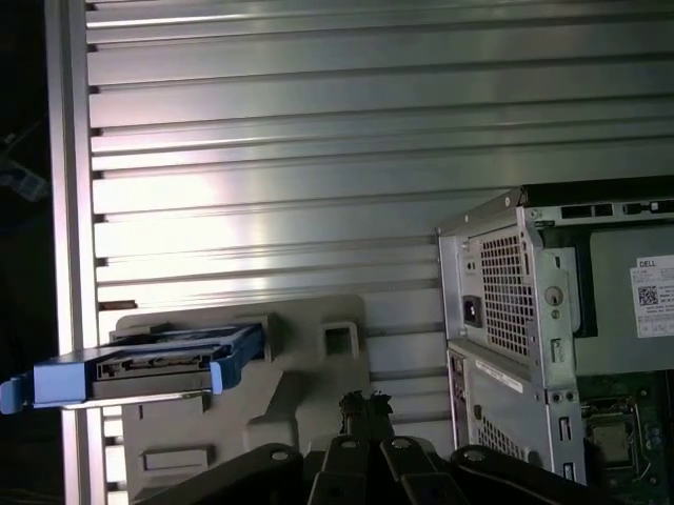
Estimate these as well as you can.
Camera-to-point at (394, 184) range? Use a full sentence.
Answer:
The point at (394, 184) lies at roughly 15.0 inches from the camera.
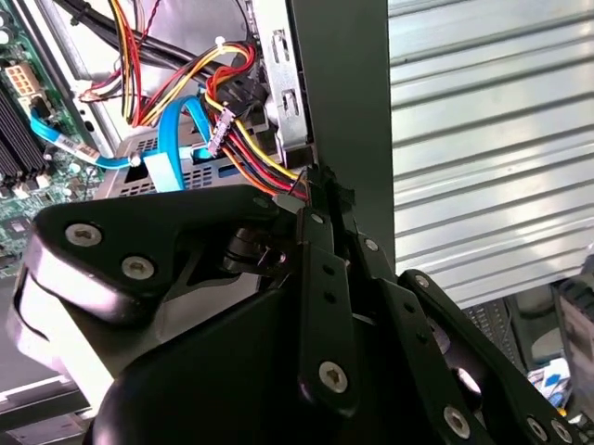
Camera-to-point at (456, 51) range? Use a full sentence.
Answer:
The point at (456, 51) lies at roughly 13.0 inches from the camera.
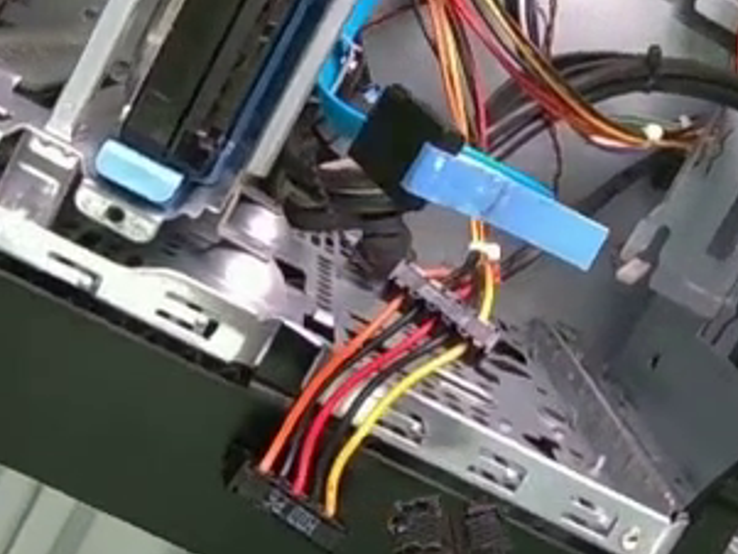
Camera-to-point at (503, 464) range? Use a full sentence.
Answer:
The point at (503, 464) lies at roughly 7.9 inches from the camera.
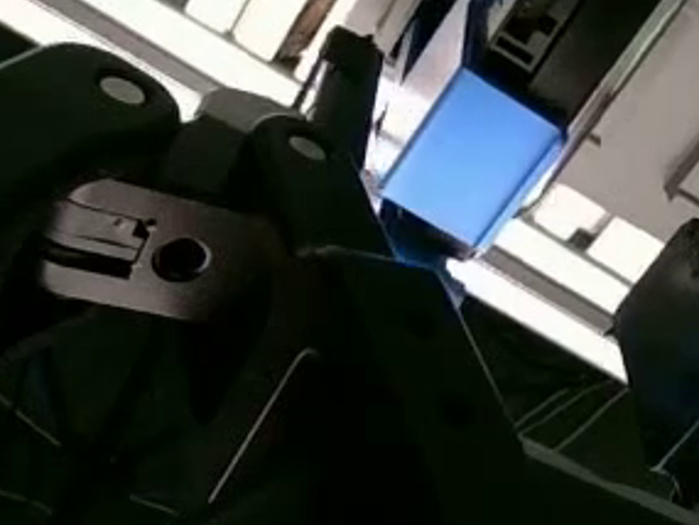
Camera-to-point at (342, 195) range? Use a full sentence.
Answer:
The point at (342, 195) lies at roughly 4.2 inches from the camera.
